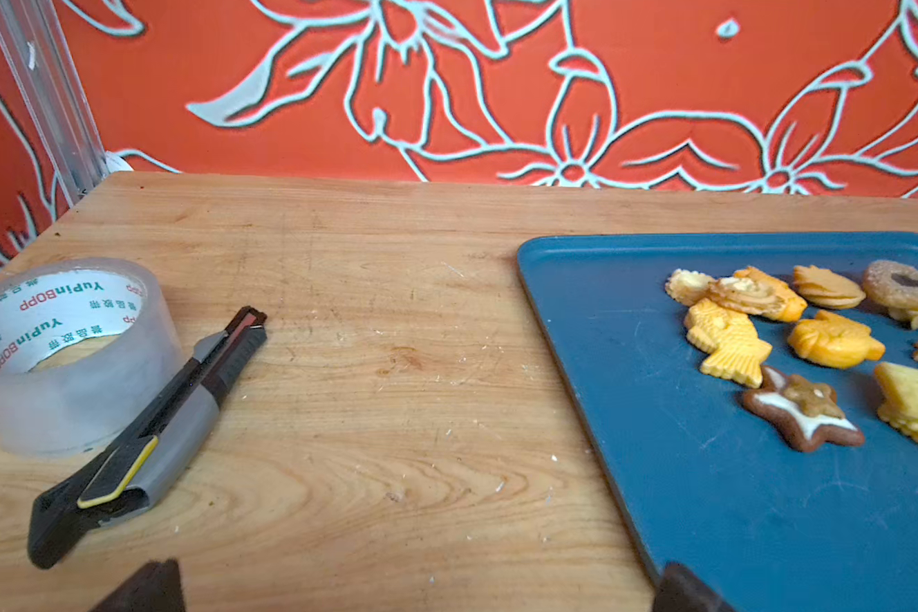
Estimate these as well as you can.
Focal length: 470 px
> In this photo, which way should my eyes move to go from the cookie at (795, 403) to the tape roll, left or right?
Left.
> Which way should the wrist camera pan, right or left, to push the cookie out of the image soonest?
Left.
> Someone who gets it wrong says the tape roll is on which side of the gripper in the camera view, left or right?
Right.
